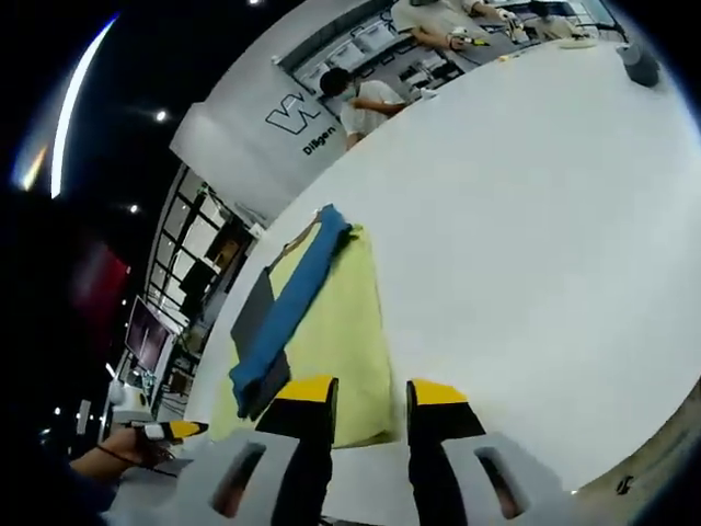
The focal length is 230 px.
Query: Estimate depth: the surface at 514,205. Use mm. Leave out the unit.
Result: 151
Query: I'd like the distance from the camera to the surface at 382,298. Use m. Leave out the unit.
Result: 0.195
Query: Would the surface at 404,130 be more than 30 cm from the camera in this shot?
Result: yes
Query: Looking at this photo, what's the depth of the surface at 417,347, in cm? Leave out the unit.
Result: 14.2
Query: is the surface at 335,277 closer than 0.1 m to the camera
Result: no
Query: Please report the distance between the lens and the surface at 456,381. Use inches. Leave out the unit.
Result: 4.3
